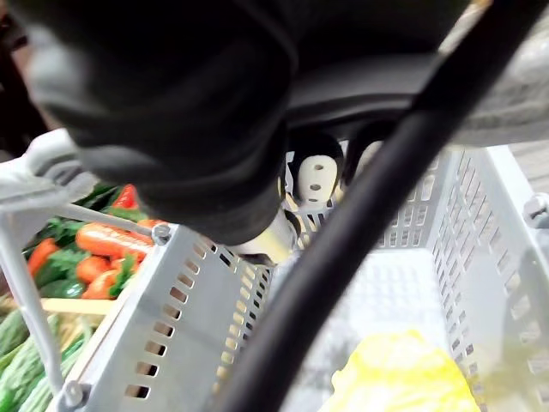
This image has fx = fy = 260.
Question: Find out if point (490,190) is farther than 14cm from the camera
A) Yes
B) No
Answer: A)

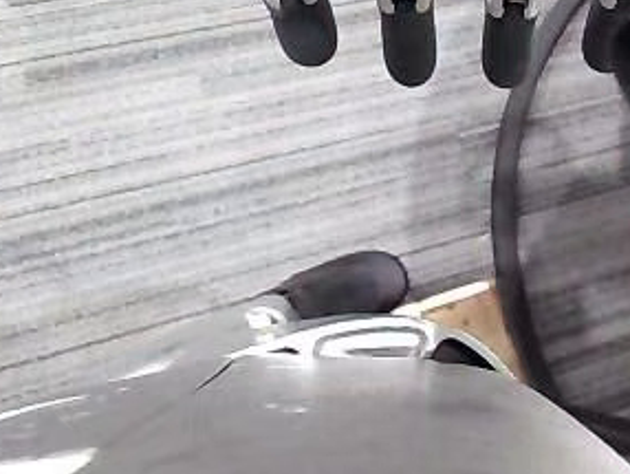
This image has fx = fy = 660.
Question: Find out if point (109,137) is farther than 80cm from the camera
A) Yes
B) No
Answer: B)

